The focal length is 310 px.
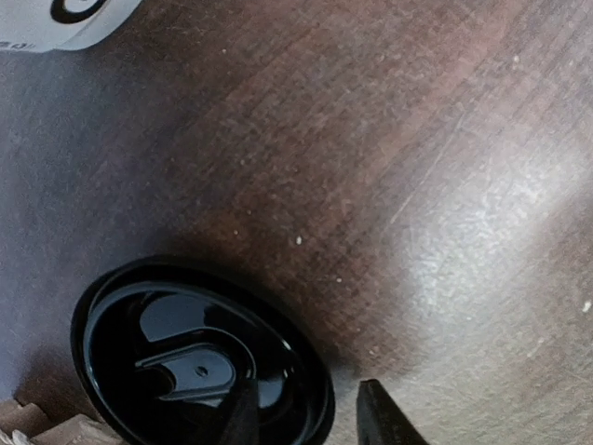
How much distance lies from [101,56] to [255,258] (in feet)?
0.289

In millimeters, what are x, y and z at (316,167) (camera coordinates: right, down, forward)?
(6, -15, 84)

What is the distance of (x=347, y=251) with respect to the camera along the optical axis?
8.8 cm

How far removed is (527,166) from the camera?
0.245 ft

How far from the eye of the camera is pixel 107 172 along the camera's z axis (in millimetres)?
93

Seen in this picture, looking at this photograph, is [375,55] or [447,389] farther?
[447,389]

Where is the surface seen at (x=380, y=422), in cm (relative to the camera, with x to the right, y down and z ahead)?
(2.0, 4.9, 6.5)

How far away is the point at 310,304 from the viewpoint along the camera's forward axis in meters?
0.094

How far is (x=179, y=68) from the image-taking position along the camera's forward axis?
0.082 m

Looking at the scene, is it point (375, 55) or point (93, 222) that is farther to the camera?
point (93, 222)

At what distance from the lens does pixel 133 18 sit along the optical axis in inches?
3.11

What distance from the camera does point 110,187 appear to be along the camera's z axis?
0.094 meters

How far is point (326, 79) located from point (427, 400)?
0.115 metres

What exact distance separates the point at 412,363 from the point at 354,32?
0.105 m

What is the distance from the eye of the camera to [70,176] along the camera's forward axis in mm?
95

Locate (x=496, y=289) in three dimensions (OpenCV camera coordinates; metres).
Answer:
(0.064, 0.021, 0.085)

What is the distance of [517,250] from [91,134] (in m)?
0.146

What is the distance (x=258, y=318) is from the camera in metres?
0.087

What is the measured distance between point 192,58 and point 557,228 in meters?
0.125

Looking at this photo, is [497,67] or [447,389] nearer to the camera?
[497,67]

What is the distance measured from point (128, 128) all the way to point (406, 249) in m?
0.094
